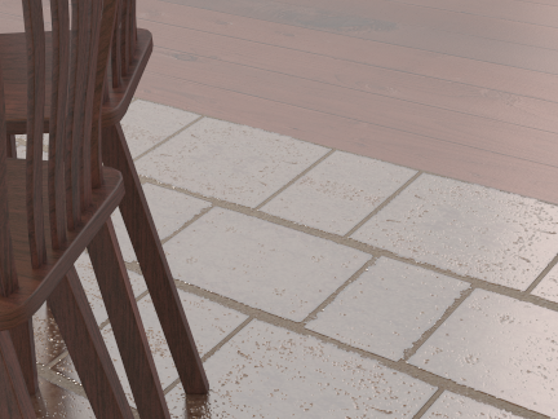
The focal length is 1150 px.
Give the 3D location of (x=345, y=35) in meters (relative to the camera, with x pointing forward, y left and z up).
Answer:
(4.28, -0.25, 0.65)

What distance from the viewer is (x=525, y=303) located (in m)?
2.76

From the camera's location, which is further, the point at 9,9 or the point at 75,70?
the point at 9,9

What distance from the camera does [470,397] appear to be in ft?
8.15

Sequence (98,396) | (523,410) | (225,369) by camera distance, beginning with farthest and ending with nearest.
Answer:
(225,369) > (523,410) > (98,396)

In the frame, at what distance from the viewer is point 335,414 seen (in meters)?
2.47

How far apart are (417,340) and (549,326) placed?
1.00 ft

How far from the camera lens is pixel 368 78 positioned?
3934 mm

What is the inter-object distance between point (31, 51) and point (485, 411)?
1.49 meters

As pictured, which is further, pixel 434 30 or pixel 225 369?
pixel 434 30

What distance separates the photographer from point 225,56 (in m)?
4.20

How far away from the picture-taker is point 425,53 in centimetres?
407

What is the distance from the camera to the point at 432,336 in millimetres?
2674

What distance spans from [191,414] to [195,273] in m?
0.55

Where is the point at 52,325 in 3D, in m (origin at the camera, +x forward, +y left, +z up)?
(2.83, 0.56, -0.29)

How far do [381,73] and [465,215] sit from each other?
3.22ft

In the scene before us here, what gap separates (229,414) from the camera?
2.49 m

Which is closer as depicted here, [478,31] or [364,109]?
[364,109]

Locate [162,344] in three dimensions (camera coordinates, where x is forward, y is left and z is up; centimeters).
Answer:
(272, 28, -32)

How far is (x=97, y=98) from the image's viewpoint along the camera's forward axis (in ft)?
5.16

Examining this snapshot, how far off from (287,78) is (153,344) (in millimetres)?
1520

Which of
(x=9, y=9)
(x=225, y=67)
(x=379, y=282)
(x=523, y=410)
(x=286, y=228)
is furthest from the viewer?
(x=9, y=9)

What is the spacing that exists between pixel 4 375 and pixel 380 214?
176 cm
